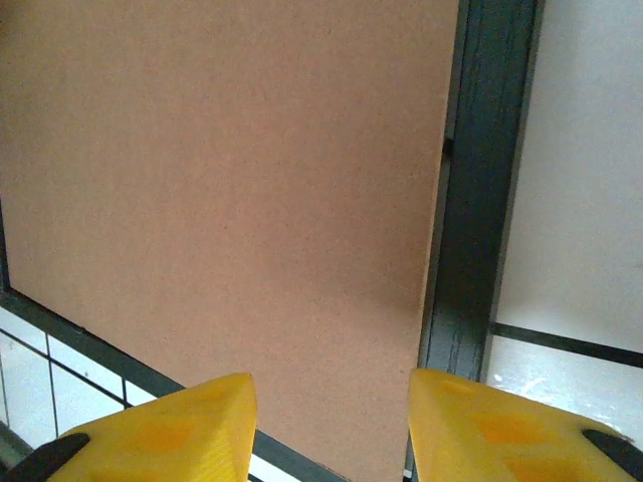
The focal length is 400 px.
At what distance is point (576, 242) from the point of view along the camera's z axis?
0.103m

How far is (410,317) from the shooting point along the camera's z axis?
12.3 cm

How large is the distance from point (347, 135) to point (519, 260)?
64 millimetres

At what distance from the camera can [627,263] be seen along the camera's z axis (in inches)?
3.83

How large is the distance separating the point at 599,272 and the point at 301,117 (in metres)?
0.099

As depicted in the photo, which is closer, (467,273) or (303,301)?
(467,273)

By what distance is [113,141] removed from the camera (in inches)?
7.84

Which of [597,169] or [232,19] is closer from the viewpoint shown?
[597,169]

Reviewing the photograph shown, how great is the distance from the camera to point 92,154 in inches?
8.33

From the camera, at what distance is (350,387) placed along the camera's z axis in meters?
0.139

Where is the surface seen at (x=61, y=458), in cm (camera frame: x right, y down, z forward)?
(-3.8, 3.2, 5.8)

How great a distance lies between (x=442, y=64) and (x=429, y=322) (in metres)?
0.074

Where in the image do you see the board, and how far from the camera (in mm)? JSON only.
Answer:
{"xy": [221, 171], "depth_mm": 160}

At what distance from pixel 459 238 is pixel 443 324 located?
0.088 ft

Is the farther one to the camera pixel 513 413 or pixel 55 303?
pixel 55 303

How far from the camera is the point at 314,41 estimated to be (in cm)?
12.8

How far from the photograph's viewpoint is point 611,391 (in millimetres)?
103

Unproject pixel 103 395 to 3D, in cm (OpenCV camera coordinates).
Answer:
(-14.0, 9.7, 25.4)
